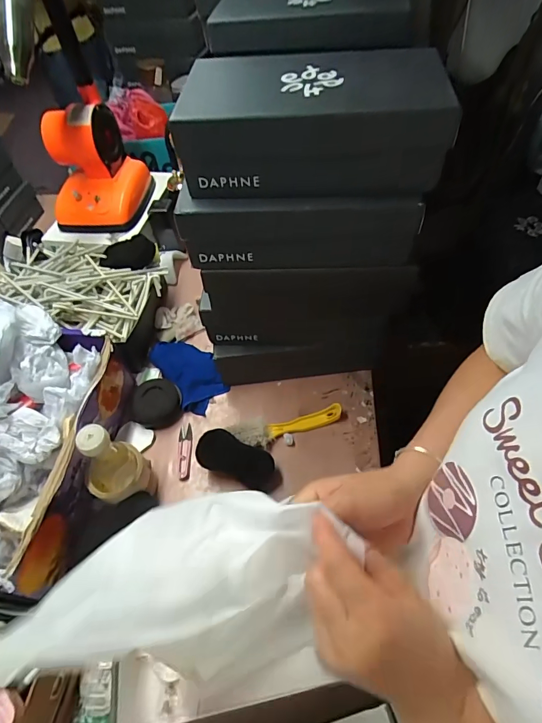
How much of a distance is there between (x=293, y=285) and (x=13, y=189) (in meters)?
0.866

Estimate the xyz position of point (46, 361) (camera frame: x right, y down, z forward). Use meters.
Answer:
(-0.350, 0.000, 0.636)

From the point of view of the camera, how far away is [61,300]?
0.778m

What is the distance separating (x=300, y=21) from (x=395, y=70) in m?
0.274

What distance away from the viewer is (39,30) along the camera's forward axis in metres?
1.321

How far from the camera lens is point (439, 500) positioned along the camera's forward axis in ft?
1.012

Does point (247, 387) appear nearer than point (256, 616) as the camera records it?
No

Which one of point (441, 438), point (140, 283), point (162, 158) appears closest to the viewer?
point (441, 438)

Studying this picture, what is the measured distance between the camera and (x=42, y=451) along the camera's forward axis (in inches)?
23.25

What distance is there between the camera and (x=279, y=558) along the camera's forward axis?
283 millimetres

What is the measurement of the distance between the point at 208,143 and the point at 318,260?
0.196 m

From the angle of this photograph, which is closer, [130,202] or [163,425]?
[163,425]

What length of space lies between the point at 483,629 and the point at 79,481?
21.96 inches

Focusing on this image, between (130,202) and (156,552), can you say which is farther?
(130,202)

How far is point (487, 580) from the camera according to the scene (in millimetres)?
253

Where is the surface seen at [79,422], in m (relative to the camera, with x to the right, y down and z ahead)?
(-0.283, 0.090, 0.602)

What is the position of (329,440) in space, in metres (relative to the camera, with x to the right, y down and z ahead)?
(0.101, 0.138, 0.712)

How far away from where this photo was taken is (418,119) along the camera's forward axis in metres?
0.409

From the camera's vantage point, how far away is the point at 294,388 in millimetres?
774

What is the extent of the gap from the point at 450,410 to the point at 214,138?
373mm

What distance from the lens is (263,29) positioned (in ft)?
2.043

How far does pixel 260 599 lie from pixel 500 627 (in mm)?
146

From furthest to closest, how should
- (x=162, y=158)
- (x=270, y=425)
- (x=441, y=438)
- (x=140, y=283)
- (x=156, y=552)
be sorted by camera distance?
(x=162, y=158), (x=140, y=283), (x=270, y=425), (x=441, y=438), (x=156, y=552)
